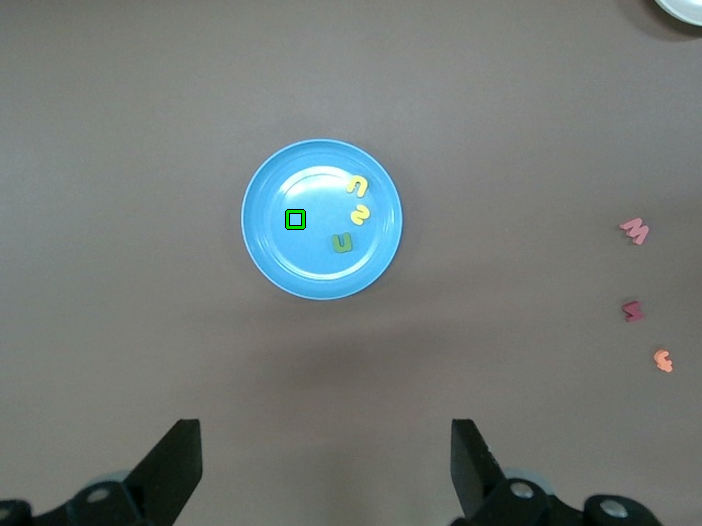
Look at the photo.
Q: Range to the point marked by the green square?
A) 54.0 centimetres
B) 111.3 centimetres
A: A) 54.0 centimetres
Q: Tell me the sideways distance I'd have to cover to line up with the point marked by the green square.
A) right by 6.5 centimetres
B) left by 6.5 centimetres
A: B) left by 6.5 centimetres
